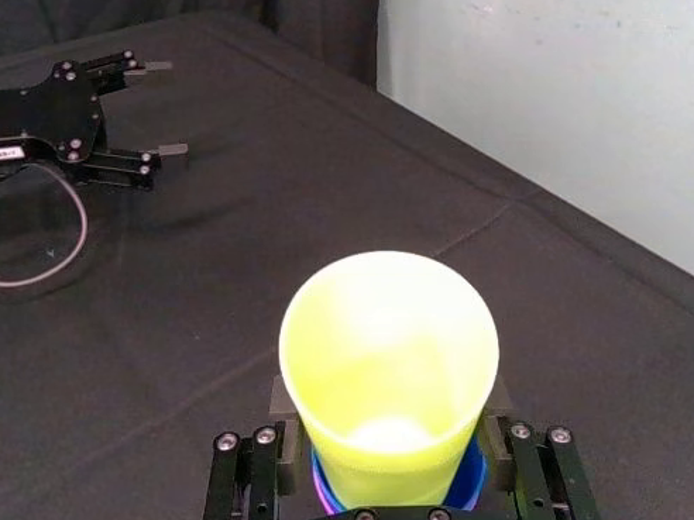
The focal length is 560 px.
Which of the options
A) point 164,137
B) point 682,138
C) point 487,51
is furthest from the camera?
point 487,51

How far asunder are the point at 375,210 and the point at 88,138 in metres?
0.22

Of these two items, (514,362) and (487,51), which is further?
(487,51)

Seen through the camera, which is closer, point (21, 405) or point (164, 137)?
point (21, 405)

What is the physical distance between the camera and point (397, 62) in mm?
987

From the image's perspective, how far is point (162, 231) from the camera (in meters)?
0.44

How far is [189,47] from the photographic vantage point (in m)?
0.70

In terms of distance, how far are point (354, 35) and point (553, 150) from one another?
0.34m

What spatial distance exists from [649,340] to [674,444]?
0.237ft

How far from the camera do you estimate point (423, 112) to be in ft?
3.22

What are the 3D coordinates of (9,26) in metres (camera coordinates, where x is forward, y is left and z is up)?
(0.674, 0.415, 0.288)

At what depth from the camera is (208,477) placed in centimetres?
29.2

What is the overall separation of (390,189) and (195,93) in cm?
27.3

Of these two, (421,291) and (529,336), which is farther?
(529,336)

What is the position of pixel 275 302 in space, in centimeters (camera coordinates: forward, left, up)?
(38.1, 4.9, -2.9)

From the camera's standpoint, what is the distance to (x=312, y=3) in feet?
2.76

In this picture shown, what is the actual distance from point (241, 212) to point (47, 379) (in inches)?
7.40

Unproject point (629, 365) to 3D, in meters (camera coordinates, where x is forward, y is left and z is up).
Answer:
(0.337, -0.173, -0.065)

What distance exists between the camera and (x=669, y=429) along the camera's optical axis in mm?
305

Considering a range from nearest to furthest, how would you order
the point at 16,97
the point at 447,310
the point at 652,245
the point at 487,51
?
the point at 447,310, the point at 16,97, the point at 652,245, the point at 487,51

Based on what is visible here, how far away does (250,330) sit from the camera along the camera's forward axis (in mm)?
364

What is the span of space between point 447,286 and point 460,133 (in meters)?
0.80

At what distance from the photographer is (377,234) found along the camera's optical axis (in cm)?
43.0
